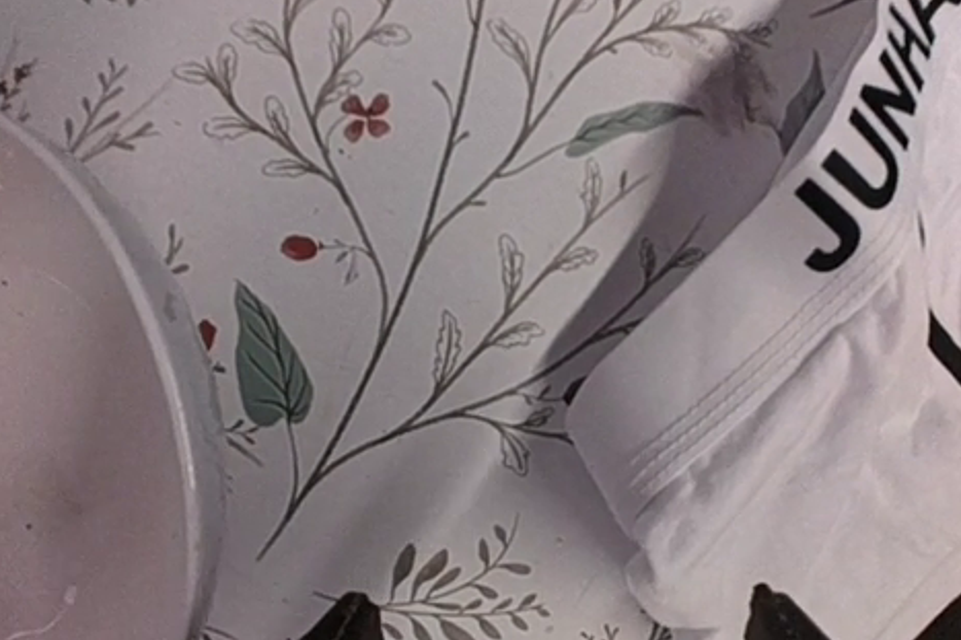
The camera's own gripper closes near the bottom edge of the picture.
the bowl seen at (15, 470) forward separation from the jaw tips along the tool axis (cm): 2.6
the bowl seen at (15, 470) left-right relation to gripper: left
